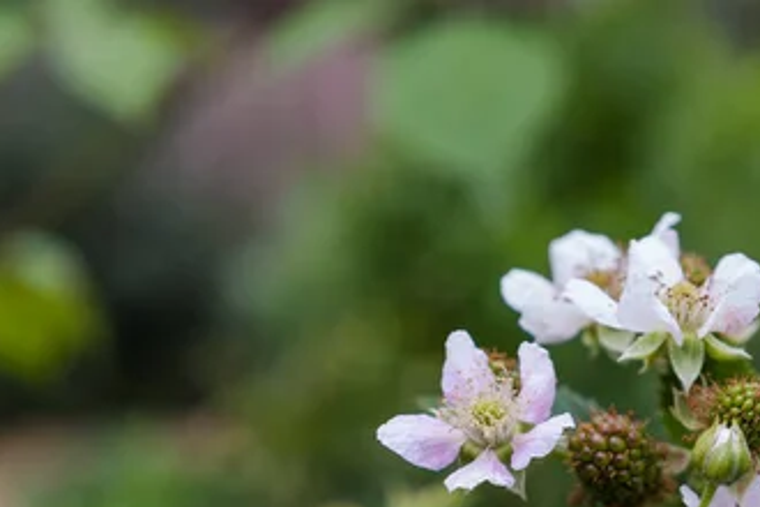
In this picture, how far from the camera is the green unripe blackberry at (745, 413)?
315 millimetres

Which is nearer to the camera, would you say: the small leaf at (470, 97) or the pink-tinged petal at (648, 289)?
the pink-tinged petal

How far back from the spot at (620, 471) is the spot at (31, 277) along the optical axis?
382 millimetres

